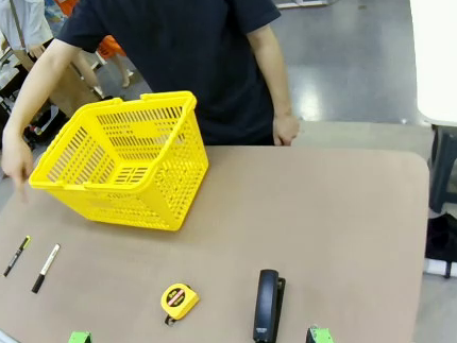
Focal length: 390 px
Before the grasp: does the round yellow tape measure fit within a 9 cm grip aperture?
A) No
B) Yes
B
Measure how far the yellow basket @ (127, 164) and the round yellow tape measure @ (179, 298) are from each other.
A) 45.8 cm
B) 4.7 cm
C) 10.1 cm
D) 21.5 cm
A
Of the two, the round yellow tape measure and the yellow basket, which one is farther back?
A) the yellow basket
B) the round yellow tape measure
A
distance camera the black stapler
A) 142.0 cm
B) 37.7 cm
C) 91.3 cm
D) 58.7 cm
D
